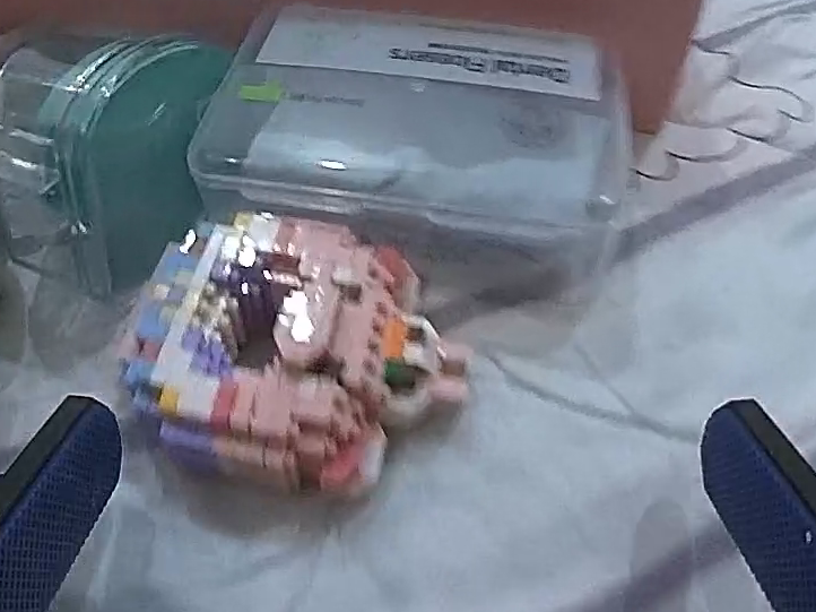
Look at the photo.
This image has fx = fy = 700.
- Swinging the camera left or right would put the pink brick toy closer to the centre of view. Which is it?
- Left.
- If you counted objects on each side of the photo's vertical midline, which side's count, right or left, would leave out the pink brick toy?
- Right.
